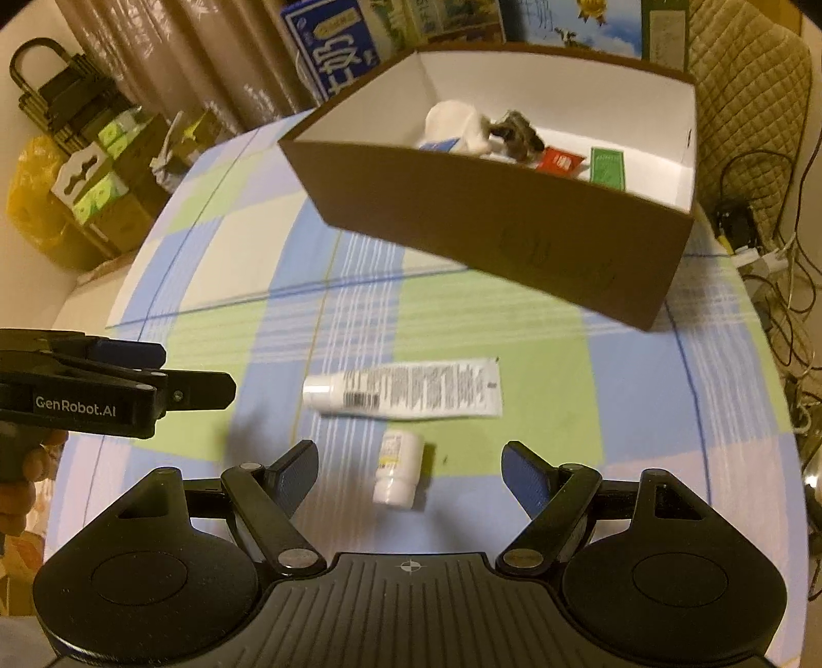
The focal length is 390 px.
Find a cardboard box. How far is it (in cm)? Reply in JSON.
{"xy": [603, 249], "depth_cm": 21.1}
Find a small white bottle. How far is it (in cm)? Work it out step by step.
Position in the image: (400, 453)
Edge pixels: (378, 465), (420, 472)
Size in pixels = √((420 − 378)² + (472 − 465)²) = 43 px
Actual size ≈ 2.6 cm
Distance from the camera = focal length × actual size / size in pixels = 390 × 2.6 / 43 = 23.6 cm
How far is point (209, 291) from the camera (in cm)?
41.3
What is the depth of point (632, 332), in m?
0.25
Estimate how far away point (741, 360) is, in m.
0.21
